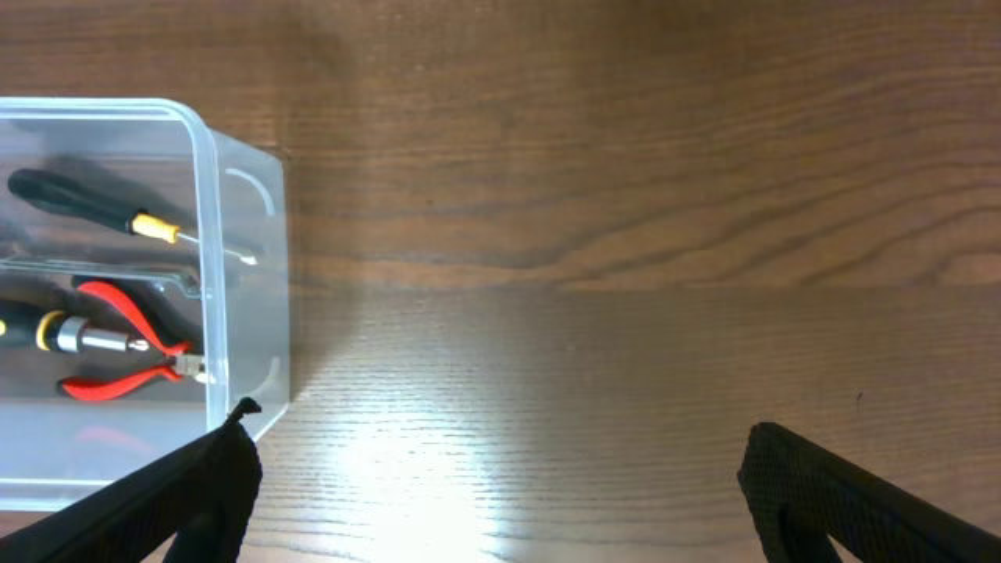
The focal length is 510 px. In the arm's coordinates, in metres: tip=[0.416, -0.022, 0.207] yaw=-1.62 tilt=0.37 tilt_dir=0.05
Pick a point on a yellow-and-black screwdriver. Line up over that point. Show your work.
Yellow-and-black screwdriver: pixel (53, 194)
Where the gripper would land: (511, 314)
Offset right in the image ~ -0.286 m
Offset up in the image ~ 0.072 m
Image right, in the arm's axes = (cos(yaw), sin(yaw)) = (cos(-1.62), sin(-1.62)) = (-0.049, -0.999)
Image up, in the arm's axes = (-sin(yaw), cos(yaw)) = (0.999, -0.049)
Move = offset right * image right + offset up * image up = -0.286 * (-0.049, -0.999) + 0.072 * (0.999, -0.049) = (0.086, 0.282) m
Target = tip + move = (0.416, -0.022) + (0.086, 0.282) = (0.502, 0.260) m
Distance to move = sqrt(0.086**2 + 0.282**2) = 0.295 m
Already lined up (within 0.02 m)? 0.295 >= 0.02, so no
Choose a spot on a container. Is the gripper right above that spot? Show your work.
Container: pixel (136, 147)
Where the gripper would land: (511, 314)
Offset right in the image ~ -0.235 m
Offset up in the image ~ 0.102 m
Image right, in the arm's axes = (cos(yaw), sin(yaw)) = (cos(-1.62), sin(-1.62)) = (-0.049, -0.999)
Image up, in the arm's axes = (-sin(yaw), cos(yaw)) = (0.999, -0.049)
Move = offset right * image right + offset up * image up = -0.235 * (-0.049, -0.999) + 0.102 * (0.999, -0.049) = (0.113, 0.230) m
Target = tip + move = (0.416, -0.022) + (0.113, 0.230) = (0.529, 0.208) m
Distance to move = sqrt(0.113**2 + 0.230**2) = 0.256 m
Lined up (within 0.02 m)? 0.256 >= 0.02, so no
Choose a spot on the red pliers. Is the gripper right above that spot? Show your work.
Red pliers: pixel (182, 366)
Where the gripper would land: (511, 314)
Offset right in the image ~ -0.207 m
Offset up in the image ~ -0.034 m
Image right, in the arm's axes = (cos(yaw), sin(yaw)) = (cos(-1.62), sin(-1.62)) = (-0.049, -0.999)
Image up, in the arm's axes = (-sin(yaw), cos(yaw)) = (0.999, -0.049)
Move = offset right * image right + offset up * image up = -0.207 * (-0.049, -0.999) + (-0.034) * (0.999, -0.049) = (-0.024, 0.208) m
Target = tip + move = (0.416, -0.022) + (-0.024, 0.208) = (0.392, 0.186) m
Distance to move = sqrt((-0.024)**2 + 0.208**2) = 0.209 m
Lined up (within 0.02 m)? 0.209 >= 0.02, so no
